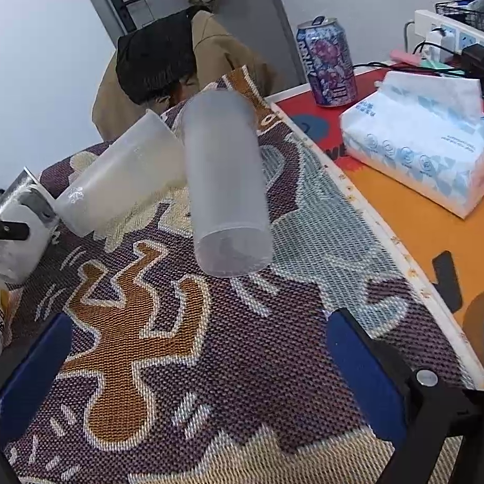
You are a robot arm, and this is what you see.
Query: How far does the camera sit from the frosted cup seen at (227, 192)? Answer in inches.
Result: 9.1 in.
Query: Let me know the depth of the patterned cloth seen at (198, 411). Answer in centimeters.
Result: I'd estimate 16.7 cm.
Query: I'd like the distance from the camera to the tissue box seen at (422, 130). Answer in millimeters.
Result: Depth: 197 mm.
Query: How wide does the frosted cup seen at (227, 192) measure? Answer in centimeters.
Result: About 6.3 cm.
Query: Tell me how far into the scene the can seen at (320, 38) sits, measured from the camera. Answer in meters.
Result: The can seen at (320, 38) sits about 0.320 m away.
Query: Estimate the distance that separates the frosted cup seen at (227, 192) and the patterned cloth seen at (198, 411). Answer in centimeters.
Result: Just about 15.0 cm.
